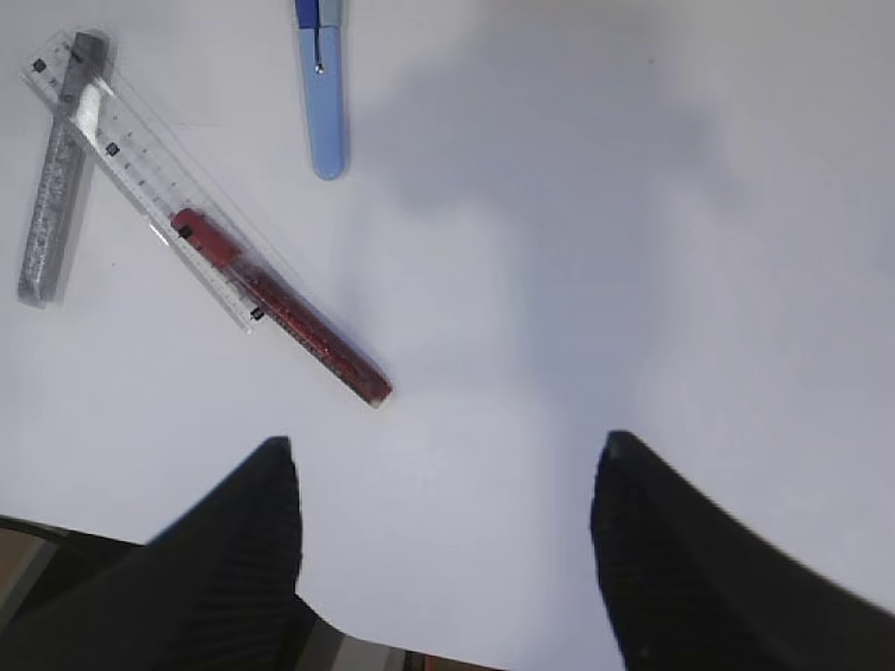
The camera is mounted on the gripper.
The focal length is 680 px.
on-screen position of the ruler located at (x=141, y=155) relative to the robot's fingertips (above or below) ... above
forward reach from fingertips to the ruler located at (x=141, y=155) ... 23.3 cm
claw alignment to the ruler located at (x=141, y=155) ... 13.9 cm left, then 0.4 cm up
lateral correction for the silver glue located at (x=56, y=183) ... 17.7 cm left
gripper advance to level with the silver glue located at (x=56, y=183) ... 22.5 cm
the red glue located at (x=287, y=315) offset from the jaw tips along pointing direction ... 19.6 cm
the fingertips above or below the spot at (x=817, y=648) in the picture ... above
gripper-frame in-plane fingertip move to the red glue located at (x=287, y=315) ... 7.0 cm left, then 6.3 cm down
